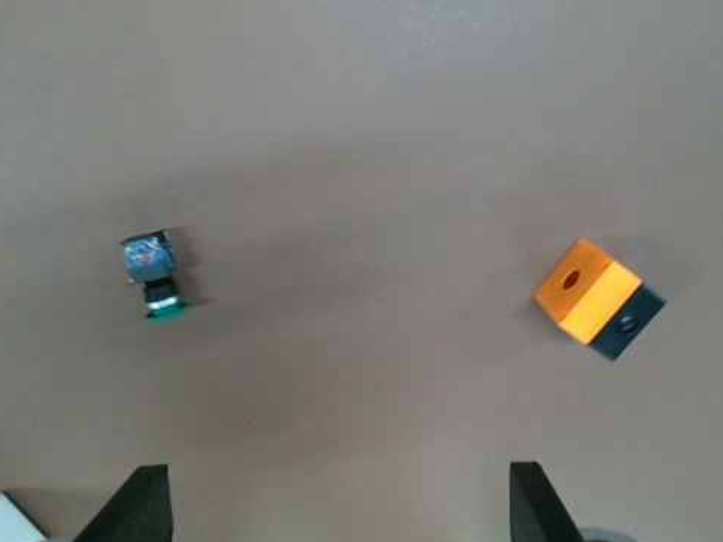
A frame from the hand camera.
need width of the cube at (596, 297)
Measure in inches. about 3.7 in
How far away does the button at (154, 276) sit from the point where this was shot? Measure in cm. about 51.2 cm
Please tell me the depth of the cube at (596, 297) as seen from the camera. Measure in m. about 0.489 m
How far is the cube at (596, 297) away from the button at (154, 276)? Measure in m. about 0.385 m
